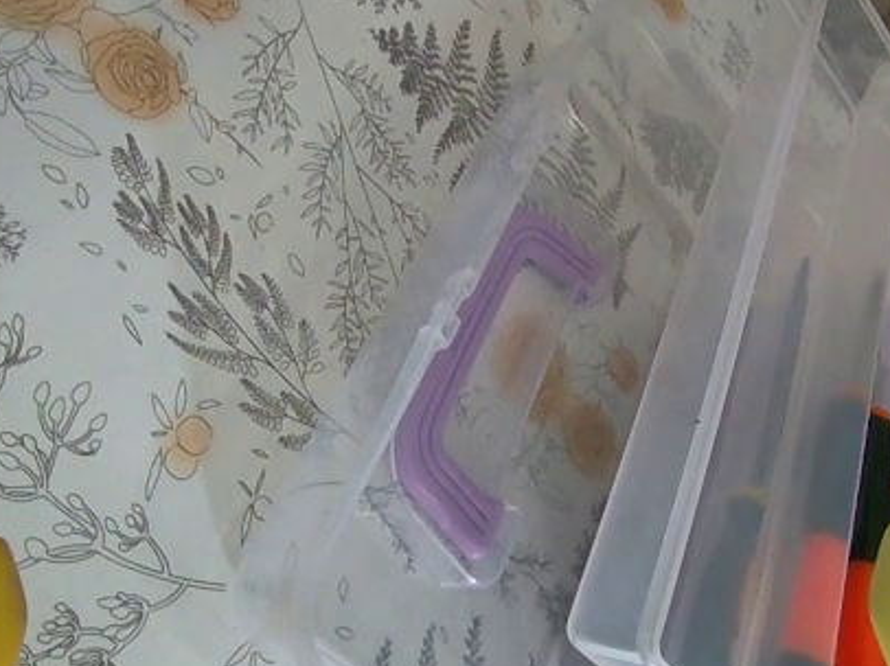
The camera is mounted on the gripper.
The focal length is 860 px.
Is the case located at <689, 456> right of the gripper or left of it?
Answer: To center on the case located at <689, 456>, the arm must translate right.
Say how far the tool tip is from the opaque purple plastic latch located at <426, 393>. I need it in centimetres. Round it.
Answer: Measured from the fingertips, the opaque purple plastic latch located at <426, 393> is 20 cm away.
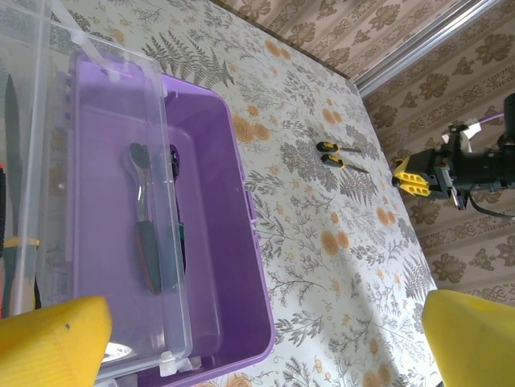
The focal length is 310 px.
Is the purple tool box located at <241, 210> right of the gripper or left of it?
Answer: To center on the purple tool box located at <241, 210>, the arm must translate left.
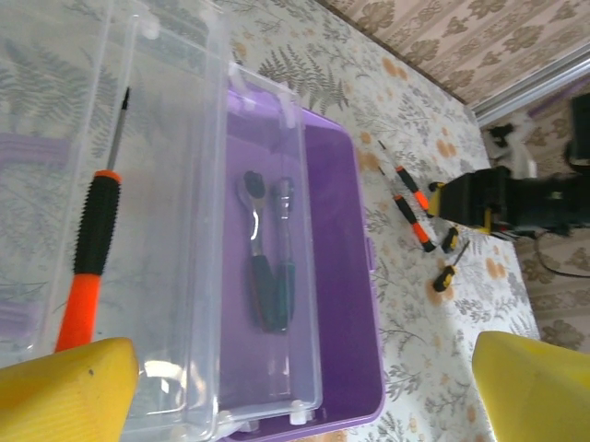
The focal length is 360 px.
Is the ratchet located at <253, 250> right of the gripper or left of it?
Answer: To center on the ratchet located at <253, 250>, the arm must translate left.
